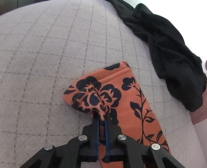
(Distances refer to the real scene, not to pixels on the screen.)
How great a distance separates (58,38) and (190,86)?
0.292 metres

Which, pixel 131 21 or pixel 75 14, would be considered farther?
pixel 131 21

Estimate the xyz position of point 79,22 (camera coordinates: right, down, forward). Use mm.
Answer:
(-47, -122, 189)

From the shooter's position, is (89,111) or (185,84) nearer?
(89,111)

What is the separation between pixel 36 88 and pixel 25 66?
0.113 feet

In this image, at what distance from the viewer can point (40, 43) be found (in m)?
0.132

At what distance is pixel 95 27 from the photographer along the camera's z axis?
0.202 m

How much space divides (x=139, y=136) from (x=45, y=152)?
0.122 metres

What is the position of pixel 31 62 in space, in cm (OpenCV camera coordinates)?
(-9.1, -2.9, 11.6)

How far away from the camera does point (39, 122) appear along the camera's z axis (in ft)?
0.306

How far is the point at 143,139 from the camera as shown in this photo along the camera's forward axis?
0.134 meters

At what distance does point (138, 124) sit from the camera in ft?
0.467

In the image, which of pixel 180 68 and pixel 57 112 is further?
pixel 180 68

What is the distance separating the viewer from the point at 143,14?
0.854 ft

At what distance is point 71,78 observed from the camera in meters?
0.134

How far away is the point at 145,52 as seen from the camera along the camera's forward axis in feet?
0.801

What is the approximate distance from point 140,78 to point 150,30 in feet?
0.538
